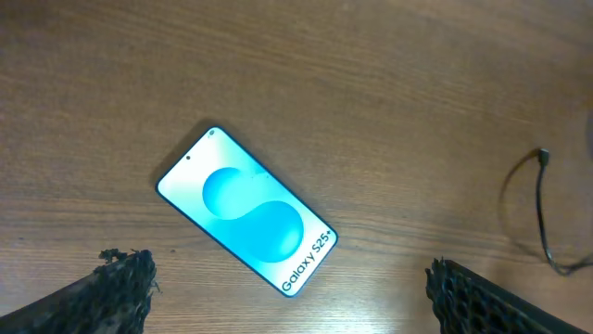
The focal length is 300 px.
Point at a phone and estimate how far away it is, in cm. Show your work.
Location: (219, 186)
Edges: (184, 156), (314, 270)
Span in the image = √((314 - 184)² + (270 - 156)²) = 173 px
Physical span ≈ 15.5 cm
Distance from the camera = focal length · physical span / span in the image = 300 · 15.5 / 173 = 26.9 cm
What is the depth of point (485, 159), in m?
0.364
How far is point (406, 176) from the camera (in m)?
0.327
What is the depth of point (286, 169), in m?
0.285
